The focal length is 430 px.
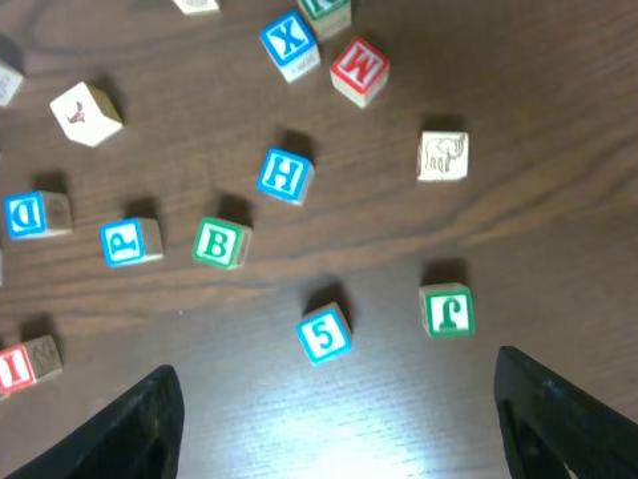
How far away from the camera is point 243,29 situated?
13.01 inches

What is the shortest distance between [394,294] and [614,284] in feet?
0.516

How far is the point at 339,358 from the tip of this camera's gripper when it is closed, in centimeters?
23.5

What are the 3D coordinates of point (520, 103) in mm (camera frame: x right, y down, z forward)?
(147, -99, 311)

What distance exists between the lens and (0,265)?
0.348 meters

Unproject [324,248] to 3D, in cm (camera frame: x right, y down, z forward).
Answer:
(0.5, 0.7, 32.4)

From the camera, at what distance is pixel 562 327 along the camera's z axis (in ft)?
1.008

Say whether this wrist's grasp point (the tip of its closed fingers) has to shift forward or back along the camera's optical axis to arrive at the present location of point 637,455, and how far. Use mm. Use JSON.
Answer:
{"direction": "back", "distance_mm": 40}

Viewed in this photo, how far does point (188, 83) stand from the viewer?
33.5 centimetres

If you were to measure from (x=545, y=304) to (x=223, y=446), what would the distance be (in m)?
0.263

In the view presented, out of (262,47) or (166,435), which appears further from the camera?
(262,47)

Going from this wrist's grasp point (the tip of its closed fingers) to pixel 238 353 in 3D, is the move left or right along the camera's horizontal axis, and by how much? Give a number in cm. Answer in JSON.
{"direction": "left", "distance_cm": 6.2}

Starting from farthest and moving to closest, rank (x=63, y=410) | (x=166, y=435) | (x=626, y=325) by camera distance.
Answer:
(x=63, y=410), (x=626, y=325), (x=166, y=435)

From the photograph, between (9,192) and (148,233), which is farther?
(9,192)

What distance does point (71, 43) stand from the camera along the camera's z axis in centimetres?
34.4

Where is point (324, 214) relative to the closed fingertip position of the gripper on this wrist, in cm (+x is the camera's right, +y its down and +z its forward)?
(0.3, -5.3, 22.9)

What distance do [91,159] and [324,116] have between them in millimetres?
188

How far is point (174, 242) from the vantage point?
13.19 inches

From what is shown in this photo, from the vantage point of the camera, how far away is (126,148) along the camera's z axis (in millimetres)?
339

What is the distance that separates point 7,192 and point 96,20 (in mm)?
155

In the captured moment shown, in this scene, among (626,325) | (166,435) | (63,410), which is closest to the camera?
(166,435)

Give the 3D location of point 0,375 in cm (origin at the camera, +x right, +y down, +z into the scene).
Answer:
(-23.4, 10.0, 31.8)

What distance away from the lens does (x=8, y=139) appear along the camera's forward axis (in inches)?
13.73

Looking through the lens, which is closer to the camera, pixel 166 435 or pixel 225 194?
pixel 166 435

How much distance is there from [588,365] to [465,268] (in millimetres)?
111

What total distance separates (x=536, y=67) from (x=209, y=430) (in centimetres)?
36.6

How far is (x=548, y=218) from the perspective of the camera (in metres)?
0.308
